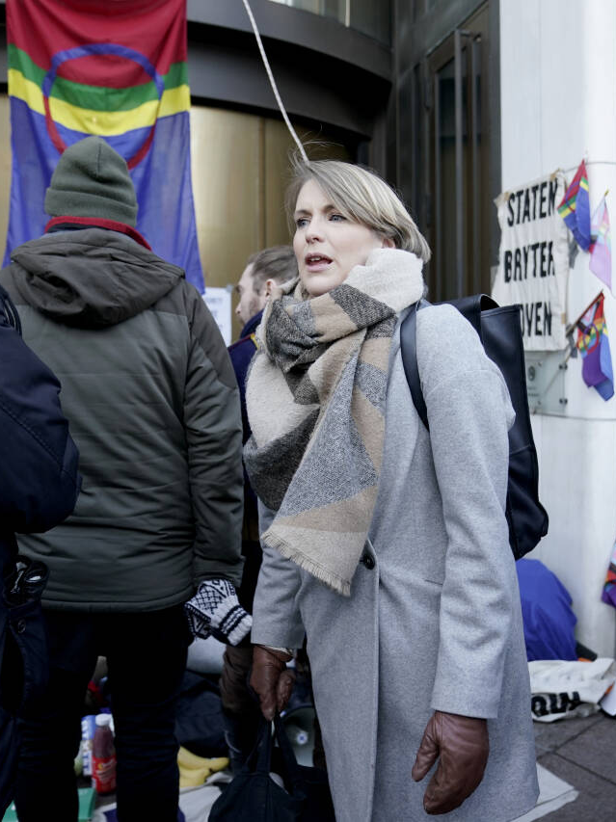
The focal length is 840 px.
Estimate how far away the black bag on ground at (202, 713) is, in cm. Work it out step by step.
Endpoints: (192, 671), (204, 756)
True size: about 35.8 cm
Apparent size = sqrt((204 - 192)^2 + (756 - 671)^2) = 86 px
Depth = focal length * true size / apparent size = 840 * 35.8 / 86 = 349.7 cm
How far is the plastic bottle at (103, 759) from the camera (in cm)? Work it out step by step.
Endpoints: (103, 713), (103, 795)
True size: about 31.0 cm
Apparent size = 795 - 713 = 82 px
Depth = focal length * true size / apparent size = 840 * 31.0 / 82 = 317.6 cm
